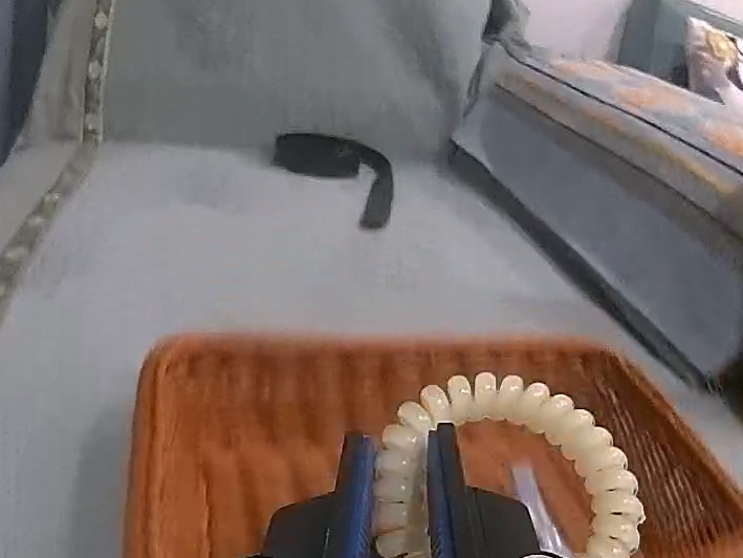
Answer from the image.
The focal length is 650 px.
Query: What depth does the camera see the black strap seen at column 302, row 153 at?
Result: 97.7 centimeters.
